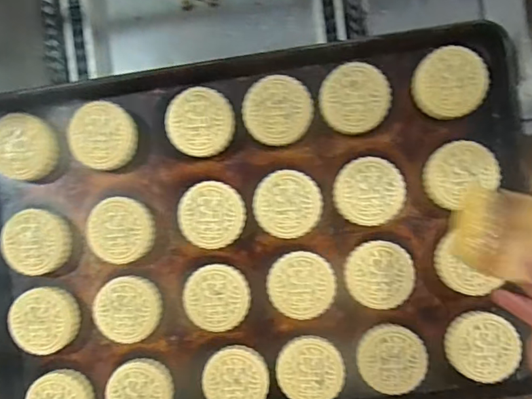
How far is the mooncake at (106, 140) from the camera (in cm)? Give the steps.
Endpoints: (66, 135), (138, 135)
True span ≈ 7.8 cm
Span in pixels = 138 - 66 = 72 px
Focal length ≈ 470 px
Distance = focal length * true span / span in pixels = 470 * 7.8 / 72 = 50.9 cm
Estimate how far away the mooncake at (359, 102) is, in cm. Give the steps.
Endpoints: (318, 97), (392, 97)
True span ≈ 8.0 cm
Span in pixels = 392 - 318 = 74 px
Distance = focal length * true span / span in pixels = 470 * 8.0 / 74 = 50.8 cm
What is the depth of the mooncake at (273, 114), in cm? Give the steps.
Endpoints: (241, 110), (313, 110)
True span ≈ 7.8 cm
Span in pixels = 313 - 241 = 72 px
Distance = focal length * true span / span in pixels = 470 * 7.8 / 72 = 50.9 cm
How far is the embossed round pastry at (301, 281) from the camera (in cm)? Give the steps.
Endpoints: (265, 285), (336, 285)
True span ≈ 7.8 cm
Span in pixels = 336 - 265 = 71 px
Distance = focal length * true span / span in pixels = 470 * 7.8 / 71 = 51.6 cm
